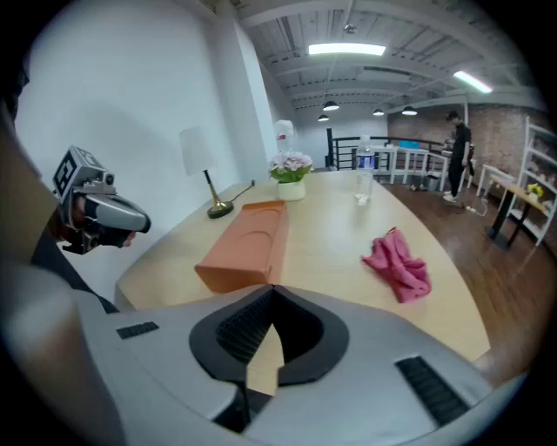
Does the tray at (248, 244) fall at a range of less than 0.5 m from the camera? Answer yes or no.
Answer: yes
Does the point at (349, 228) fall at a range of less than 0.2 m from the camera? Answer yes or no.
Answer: no
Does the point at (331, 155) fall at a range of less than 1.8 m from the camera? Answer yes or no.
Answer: no
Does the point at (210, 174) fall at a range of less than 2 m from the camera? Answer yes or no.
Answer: yes
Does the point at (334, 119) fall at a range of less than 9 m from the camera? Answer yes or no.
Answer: yes
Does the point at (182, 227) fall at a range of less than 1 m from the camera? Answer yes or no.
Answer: yes
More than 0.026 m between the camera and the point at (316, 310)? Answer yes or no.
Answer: yes
